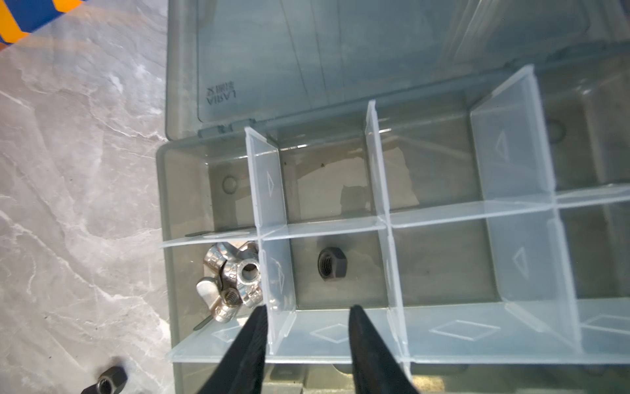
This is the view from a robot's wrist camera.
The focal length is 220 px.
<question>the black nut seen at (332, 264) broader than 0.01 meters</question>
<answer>yes</answer>
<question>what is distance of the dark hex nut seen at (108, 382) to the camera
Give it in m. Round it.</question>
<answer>0.21 meters</answer>
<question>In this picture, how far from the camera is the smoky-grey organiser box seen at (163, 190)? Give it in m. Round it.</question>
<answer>0.15 meters</answer>
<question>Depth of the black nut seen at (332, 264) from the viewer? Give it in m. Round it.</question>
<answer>0.17 meters</answer>
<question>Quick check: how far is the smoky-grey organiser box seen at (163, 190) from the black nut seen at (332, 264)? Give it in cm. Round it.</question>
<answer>13 centimeters</answer>
